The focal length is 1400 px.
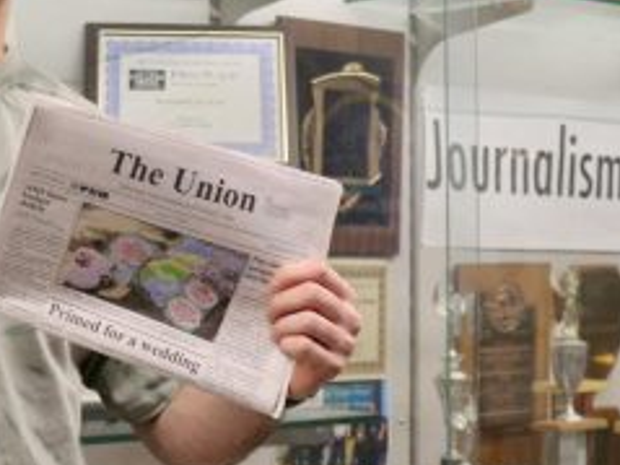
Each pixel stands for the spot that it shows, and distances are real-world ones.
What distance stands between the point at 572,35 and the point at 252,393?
1.56m

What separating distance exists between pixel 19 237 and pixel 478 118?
53.6 inches

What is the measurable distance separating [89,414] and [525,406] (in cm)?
88

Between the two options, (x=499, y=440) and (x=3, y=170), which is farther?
(x=499, y=440)

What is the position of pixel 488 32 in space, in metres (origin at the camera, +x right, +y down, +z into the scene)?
(0.30, -0.34, 2.42)

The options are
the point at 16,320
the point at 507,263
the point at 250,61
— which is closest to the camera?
the point at 16,320

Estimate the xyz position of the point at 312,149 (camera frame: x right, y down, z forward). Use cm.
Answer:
(0, -13, 215)

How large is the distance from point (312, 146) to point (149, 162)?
0.93 m

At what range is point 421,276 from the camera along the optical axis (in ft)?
7.42

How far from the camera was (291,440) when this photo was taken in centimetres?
212

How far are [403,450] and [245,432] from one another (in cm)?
95

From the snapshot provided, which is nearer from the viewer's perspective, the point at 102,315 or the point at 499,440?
the point at 102,315

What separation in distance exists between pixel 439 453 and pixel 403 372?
0.14m

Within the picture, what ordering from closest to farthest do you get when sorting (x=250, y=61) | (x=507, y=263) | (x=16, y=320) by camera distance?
(x=16, y=320)
(x=250, y=61)
(x=507, y=263)

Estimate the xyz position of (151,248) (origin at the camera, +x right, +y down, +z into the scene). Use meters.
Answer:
(-0.14, 0.01, 1.26)

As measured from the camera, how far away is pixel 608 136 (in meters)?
2.74

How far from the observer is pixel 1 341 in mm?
1256

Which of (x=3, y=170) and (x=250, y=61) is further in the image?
(x=250, y=61)

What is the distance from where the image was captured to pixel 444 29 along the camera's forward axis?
7.45ft

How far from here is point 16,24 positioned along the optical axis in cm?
191

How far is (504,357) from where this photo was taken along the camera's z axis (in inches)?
93.0

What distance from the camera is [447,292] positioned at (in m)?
2.26

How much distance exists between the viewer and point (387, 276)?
2272 millimetres
